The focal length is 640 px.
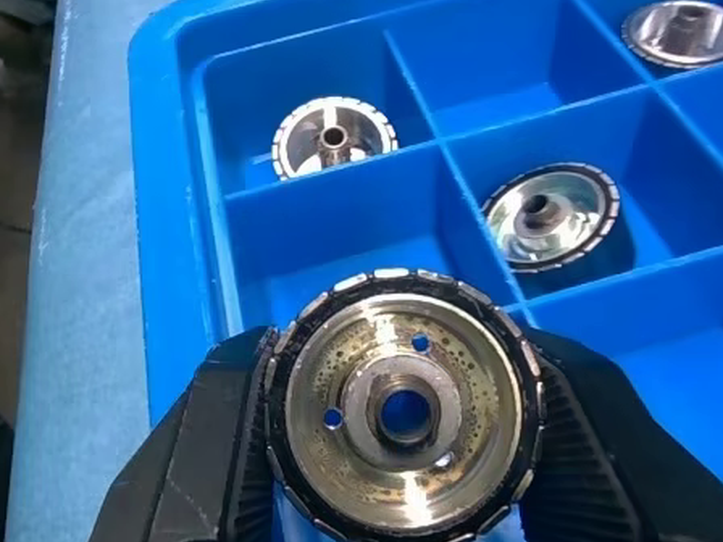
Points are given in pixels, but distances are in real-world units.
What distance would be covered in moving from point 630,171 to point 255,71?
0.108m

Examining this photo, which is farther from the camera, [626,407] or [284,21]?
[284,21]

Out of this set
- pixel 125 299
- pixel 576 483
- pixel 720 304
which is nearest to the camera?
pixel 576 483

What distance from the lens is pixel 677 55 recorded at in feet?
0.612

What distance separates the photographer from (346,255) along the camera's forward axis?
0.580ft

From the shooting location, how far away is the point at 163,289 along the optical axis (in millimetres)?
123

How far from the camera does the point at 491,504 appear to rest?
0.263ft

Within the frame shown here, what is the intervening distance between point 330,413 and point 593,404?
32 millimetres

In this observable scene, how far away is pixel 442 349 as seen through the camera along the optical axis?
86 millimetres

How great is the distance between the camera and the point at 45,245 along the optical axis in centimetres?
20.6

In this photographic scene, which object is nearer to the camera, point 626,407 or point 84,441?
point 626,407

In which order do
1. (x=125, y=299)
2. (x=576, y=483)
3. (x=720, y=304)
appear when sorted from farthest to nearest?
(x=125, y=299) > (x=720, y=304) > (x=576, y=483)

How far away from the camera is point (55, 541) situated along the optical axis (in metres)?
0.151

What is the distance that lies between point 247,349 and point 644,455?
50mm

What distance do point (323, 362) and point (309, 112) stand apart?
0.361 feet

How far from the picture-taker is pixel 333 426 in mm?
84

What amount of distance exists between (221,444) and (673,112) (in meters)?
0.140

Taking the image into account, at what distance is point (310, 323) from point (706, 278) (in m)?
0.096

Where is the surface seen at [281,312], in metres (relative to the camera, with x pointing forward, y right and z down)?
(0.172, -0.022, 0.011)

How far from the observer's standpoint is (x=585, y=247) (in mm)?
149

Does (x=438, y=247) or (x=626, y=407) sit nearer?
(x=626, y=407)

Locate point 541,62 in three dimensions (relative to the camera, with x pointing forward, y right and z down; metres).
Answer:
(0.204, 0.056, -0.065)

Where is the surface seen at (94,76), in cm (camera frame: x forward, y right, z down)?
(26.0, -11.2, -8.2)
